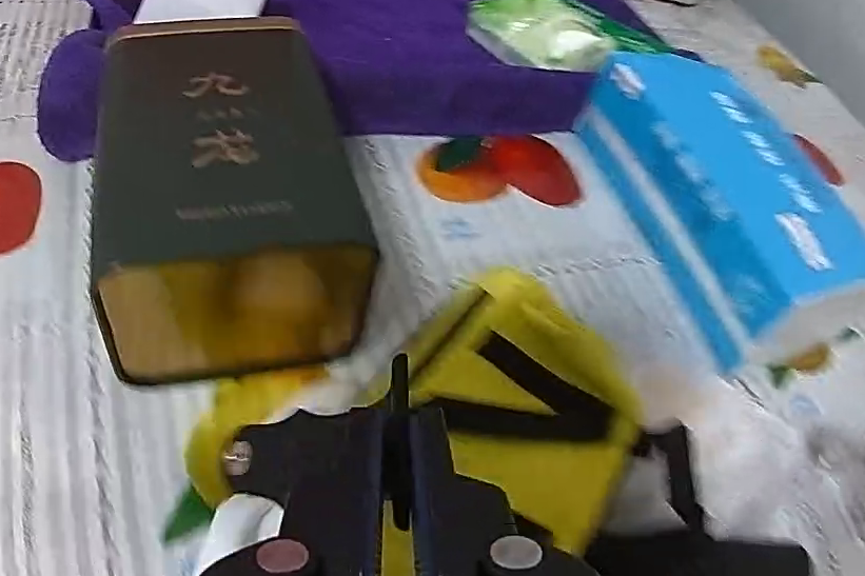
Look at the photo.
How wide must the gripper open to fit around the dark green tin in centimeters? Roughly is fine.
Answer: approximately 8 cm
Which one is closer up, the purple towel or the dark green tin?
Answer: the dark green tin
Length of the straight line joining the dark green tin seen at (223, 185) and the purple towel seen at (402, 6) in centimeters? Roughly is fine.
Answer: approximately 26 cm
